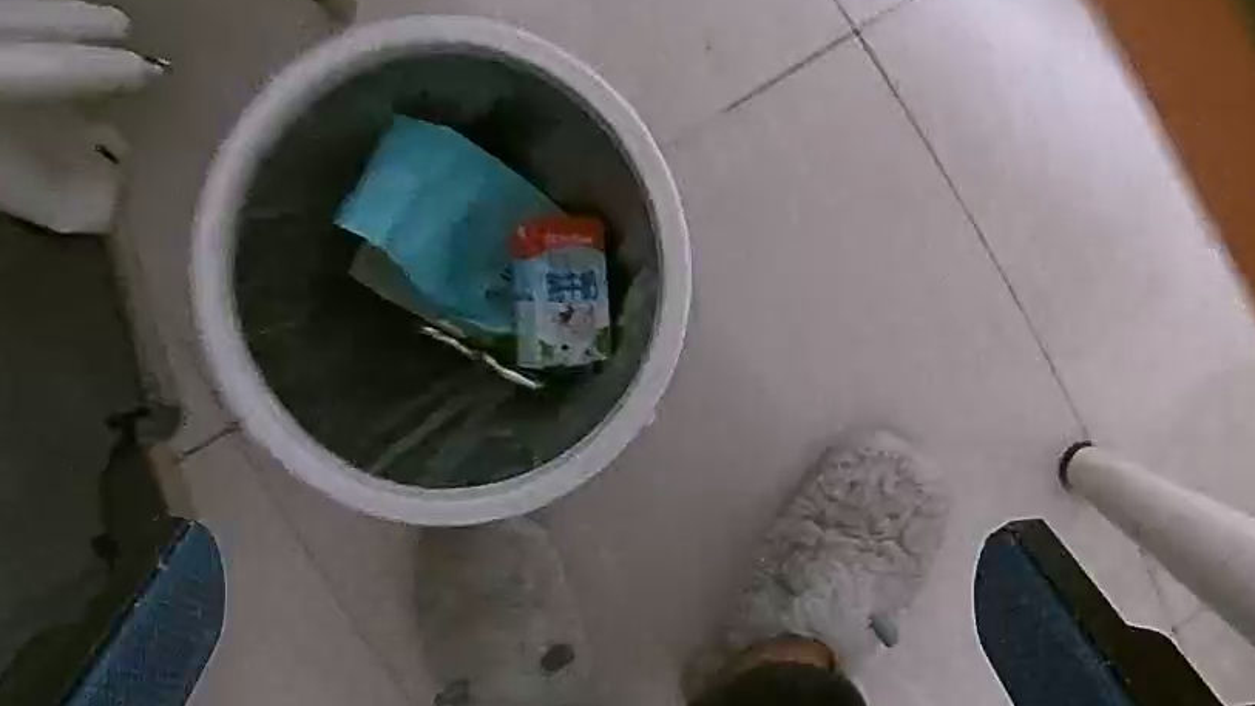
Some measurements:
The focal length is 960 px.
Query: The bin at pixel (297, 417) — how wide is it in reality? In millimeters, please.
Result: My estimate is 251 mm.
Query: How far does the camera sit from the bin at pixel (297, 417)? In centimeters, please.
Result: About 47.7 cm.
